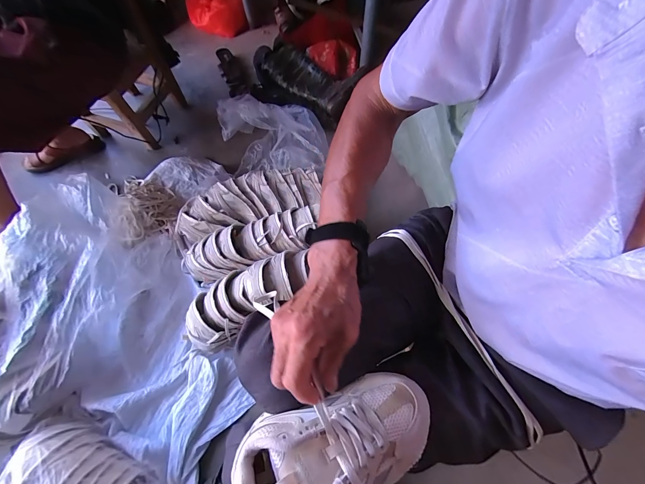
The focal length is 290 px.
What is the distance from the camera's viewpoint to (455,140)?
0.698m

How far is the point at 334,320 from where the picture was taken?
0.265m

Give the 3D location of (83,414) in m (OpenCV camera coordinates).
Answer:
(-0.617, 0.444, 0.747)

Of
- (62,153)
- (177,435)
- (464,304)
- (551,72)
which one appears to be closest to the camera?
(551,72)

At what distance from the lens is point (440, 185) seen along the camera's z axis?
837mm

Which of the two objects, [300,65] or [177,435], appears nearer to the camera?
[177,435]

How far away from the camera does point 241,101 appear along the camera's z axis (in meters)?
1.134

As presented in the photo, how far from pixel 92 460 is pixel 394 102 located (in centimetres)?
91.3

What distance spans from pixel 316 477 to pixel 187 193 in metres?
0.984

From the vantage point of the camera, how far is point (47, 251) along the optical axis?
30.18 inches

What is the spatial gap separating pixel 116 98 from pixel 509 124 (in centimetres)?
109.6

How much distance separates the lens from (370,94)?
0.335 metres

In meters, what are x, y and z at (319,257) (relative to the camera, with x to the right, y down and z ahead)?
(-0.003, 0.017, 0.314)

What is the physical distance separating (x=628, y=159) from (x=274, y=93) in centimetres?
124.8

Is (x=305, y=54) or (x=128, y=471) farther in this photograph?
(x=305, y=54)

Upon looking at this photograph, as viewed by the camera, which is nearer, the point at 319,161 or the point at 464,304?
the point at 464,304

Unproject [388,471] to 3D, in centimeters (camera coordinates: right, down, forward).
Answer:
(6.7, 23.3, 29.6)

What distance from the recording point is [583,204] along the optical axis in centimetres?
17.8

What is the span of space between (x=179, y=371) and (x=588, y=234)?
0.894 m

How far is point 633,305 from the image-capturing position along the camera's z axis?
0.583 ft

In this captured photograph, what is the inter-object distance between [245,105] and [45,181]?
0.794 meters

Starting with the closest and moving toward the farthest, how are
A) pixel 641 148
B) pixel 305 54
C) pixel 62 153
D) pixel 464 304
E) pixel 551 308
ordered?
pixel 641 148
pixel 551 308
pixel 464 304
pixel 62 153
pixel 305 54

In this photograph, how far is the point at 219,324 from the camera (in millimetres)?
733
